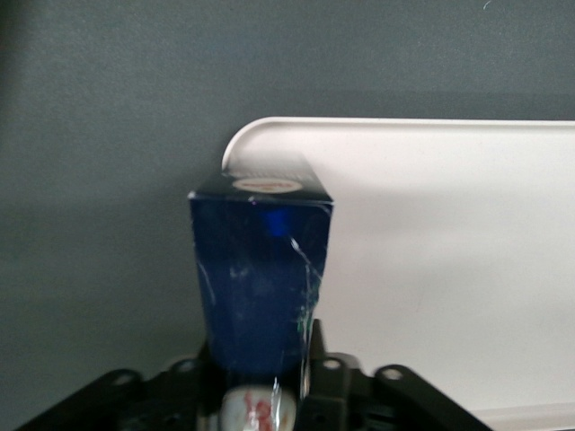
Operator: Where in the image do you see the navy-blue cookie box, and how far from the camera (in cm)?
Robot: (260, 279), 10.3 cm
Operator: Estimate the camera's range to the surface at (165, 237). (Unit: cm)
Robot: 23.4
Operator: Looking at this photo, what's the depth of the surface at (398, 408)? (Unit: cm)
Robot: 9.8
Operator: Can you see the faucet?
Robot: no
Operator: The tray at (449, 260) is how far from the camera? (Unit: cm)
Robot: 26.2
